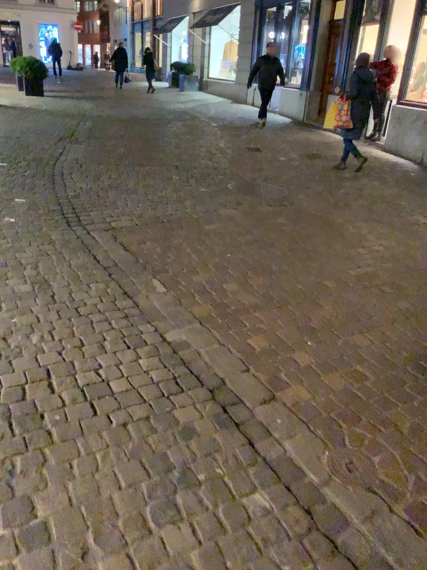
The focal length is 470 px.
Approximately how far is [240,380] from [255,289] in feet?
3.10

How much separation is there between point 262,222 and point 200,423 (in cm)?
266

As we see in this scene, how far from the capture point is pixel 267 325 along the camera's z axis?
2.63m

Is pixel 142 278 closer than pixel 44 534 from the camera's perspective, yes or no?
No

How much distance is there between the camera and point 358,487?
166cm

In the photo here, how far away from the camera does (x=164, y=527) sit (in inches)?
57.2

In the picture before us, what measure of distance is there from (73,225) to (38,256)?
2.30 ft

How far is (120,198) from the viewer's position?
4656 mm

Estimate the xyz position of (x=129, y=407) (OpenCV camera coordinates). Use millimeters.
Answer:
(-343, 527, 1936)

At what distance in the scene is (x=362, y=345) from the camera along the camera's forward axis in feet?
8.22

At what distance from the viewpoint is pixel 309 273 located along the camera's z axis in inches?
130

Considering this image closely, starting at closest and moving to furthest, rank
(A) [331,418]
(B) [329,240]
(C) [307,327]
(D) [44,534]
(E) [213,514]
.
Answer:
(D) [44,534] < (E) [213,514] < (A) [331,418] < (C) [307,327] < (B) [329,240]

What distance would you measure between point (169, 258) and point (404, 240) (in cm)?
215

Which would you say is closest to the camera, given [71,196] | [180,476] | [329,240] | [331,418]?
[180,476]

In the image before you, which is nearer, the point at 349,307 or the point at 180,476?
the point at 180,476

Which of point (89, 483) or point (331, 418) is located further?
point (331, 418)

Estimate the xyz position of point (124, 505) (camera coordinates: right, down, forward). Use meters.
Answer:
(-0.28, 0.72, 1.51)

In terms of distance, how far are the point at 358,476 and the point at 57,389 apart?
1.24 meters

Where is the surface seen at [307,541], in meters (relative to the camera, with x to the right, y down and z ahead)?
(0.29, 0.81, 1.47)

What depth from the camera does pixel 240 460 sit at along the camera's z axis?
1735 mm

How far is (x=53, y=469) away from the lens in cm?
161

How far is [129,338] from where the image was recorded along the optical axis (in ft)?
7.92

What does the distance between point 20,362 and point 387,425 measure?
63.7 inches
